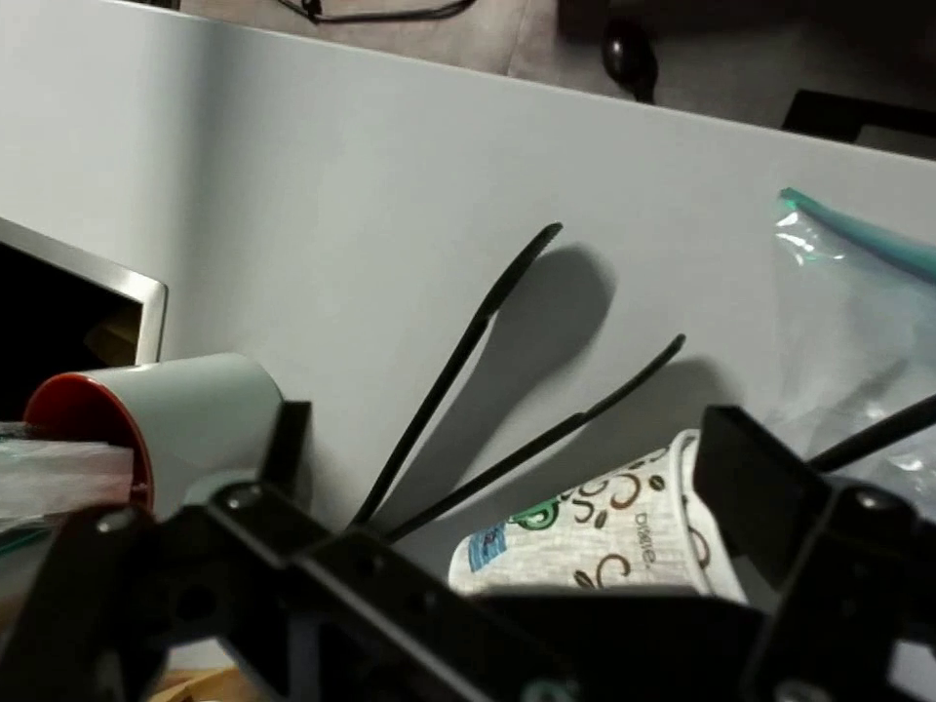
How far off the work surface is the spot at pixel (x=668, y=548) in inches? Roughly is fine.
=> Its height is 3 inches.
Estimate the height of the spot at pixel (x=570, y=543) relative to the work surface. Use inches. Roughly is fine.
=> It's 3 inches up.
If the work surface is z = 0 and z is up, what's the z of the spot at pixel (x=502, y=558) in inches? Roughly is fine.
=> Its height is 2 inches.
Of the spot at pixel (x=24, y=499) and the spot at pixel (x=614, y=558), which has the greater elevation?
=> It's the spot at pixel (x=24, y=499).
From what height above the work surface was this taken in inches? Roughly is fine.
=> It's 13 inches up.
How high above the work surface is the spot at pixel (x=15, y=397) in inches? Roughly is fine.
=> It's 0 inches up.
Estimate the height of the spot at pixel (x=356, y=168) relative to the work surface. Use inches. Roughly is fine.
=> It's 0 inches up.
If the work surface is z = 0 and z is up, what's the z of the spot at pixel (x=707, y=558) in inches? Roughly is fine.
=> It's 3 inches up.
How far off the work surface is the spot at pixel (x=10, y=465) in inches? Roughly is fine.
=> It's 5 inches up.
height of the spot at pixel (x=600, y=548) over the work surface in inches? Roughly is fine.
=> It's 3 inches up.
